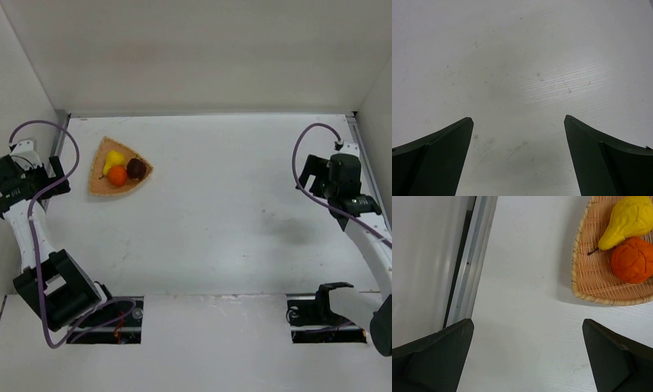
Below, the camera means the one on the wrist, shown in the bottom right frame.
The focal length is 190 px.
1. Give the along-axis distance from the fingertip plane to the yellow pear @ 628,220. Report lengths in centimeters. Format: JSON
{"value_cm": 17.9}
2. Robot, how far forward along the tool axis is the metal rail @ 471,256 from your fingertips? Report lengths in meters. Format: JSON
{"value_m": 0.186}
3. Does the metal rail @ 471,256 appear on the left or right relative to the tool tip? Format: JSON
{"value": "left"}
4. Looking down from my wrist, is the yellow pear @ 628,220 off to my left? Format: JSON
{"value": false}
